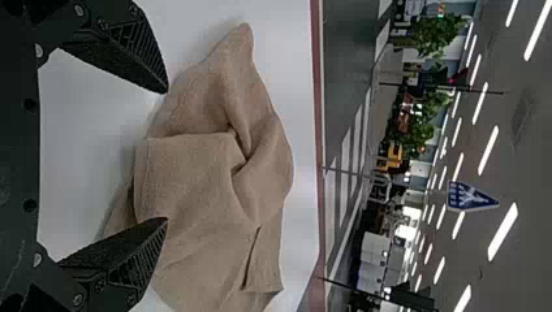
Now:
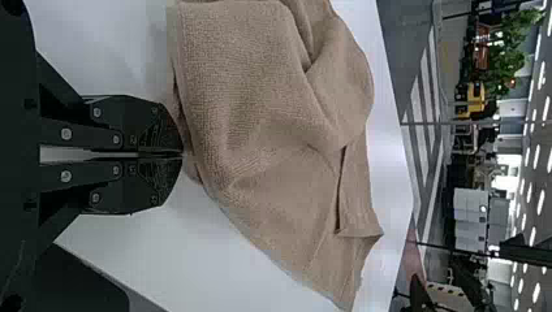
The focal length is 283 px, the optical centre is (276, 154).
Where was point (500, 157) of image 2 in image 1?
[405, 210]
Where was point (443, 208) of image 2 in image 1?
[352, 249]
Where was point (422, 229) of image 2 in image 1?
[331, 266]
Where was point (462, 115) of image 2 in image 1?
[382, 168]
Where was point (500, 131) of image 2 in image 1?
[409, 187]
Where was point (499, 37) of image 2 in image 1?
[419, 108]
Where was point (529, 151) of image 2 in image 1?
[426, 208]
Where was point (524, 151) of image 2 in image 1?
[423, 207]
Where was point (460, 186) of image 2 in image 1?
[369, 231]
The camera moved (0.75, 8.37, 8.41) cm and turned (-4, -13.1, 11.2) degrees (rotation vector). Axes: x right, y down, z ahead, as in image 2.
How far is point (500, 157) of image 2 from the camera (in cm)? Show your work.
In image 1: (405, 210)
Lens distortion: small
With the camera's turn undone = (405, 210) rotated by (4, 13.1, -11.2) degrees = (500, 160)
Shift in y = 160 - 157 = 3 px, too small to triangulate
Depth ≈ 860.2 cm
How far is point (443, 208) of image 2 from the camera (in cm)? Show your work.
In image 1: (352, 249)
Lens distortion: small
With the camera's turn undone = (352, 249) rotated by (4, 13.1, -11.2) degrees = (442, 212)
Shift in y = 212 - 208 = 4 px, too small to triangulate
Depth ≈ 767.1 cm
